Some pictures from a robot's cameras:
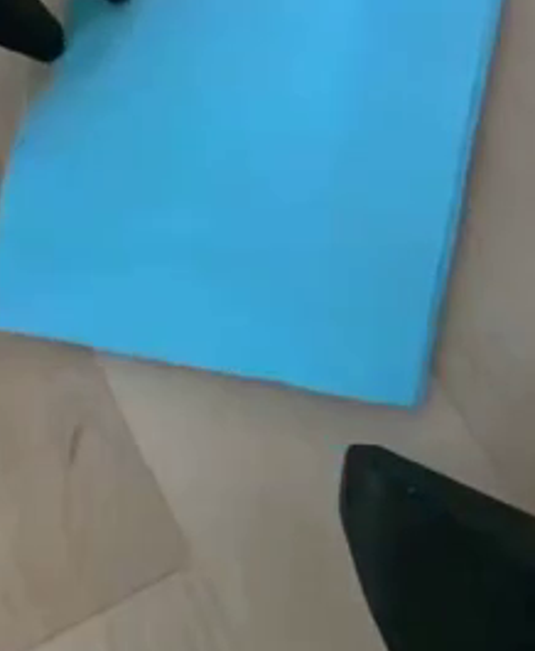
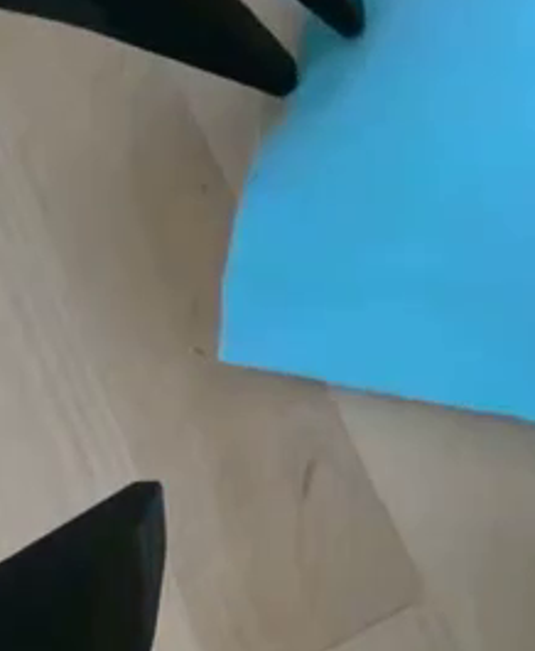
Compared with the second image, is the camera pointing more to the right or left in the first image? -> right
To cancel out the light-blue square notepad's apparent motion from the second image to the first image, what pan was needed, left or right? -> left
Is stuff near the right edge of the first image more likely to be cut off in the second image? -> yes
